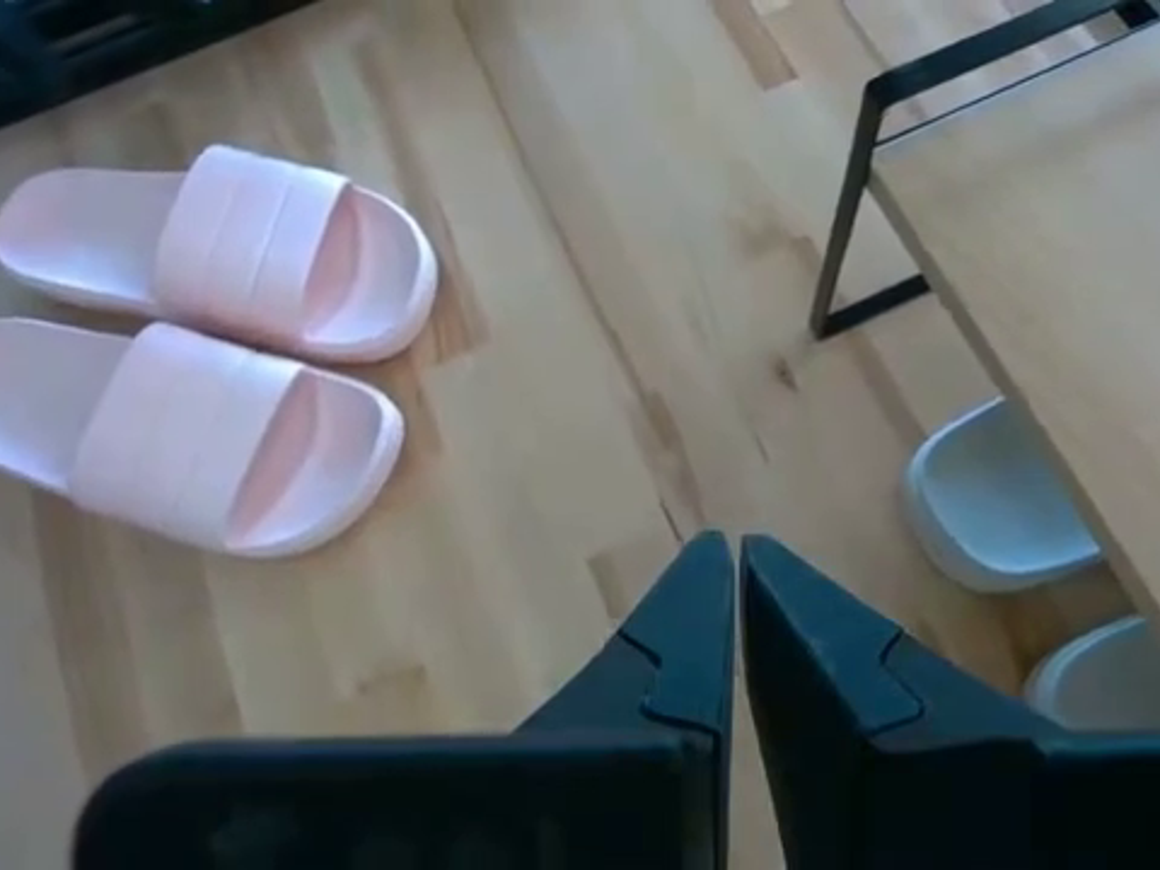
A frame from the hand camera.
Width across the strap at [194, 390], please. [m] Tell me briefly. -> Approximately 0.070 m.
